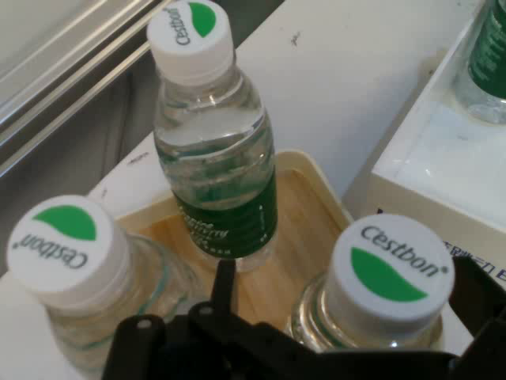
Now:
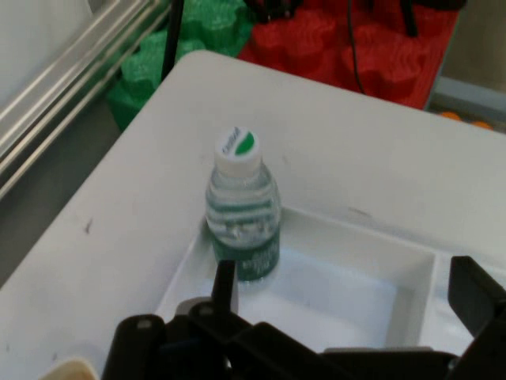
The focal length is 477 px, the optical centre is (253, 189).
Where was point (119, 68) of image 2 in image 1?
out of view
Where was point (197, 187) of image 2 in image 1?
[422, 15]
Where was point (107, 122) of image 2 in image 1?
out of view
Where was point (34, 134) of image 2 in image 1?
out of view
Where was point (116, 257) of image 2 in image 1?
[327, 73]
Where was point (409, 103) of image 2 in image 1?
out of view
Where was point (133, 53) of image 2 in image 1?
out of view
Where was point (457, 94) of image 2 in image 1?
out of view
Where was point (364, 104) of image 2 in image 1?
out of view
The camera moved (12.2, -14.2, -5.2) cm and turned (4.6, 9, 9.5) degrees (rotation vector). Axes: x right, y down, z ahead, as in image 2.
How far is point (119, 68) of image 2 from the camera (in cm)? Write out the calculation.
Same point in image 1: out of view, so can't triangulate
Estimated depth ≈ 74.6 cm
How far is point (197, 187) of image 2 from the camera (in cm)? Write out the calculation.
Same point in image 1: (422, 15)
Lens distortion: small
With the camera's turn undone = (422, 15) rotated by (-4.6, -9, -9.5) degrees = (313, 45)
Parallax in y = 45 - 187 = -142 px
Pixels from centre = 45 - 189 = -144 px
Depth = (focal length · move down - pixels from centre · move ahead) / parallax = (477 · (-14.2) - (-144) · (-5.2)) / (-142) = (-6773.4 - 748.8) / (-142) = -7522.2 / (-142) = 53.0 cm
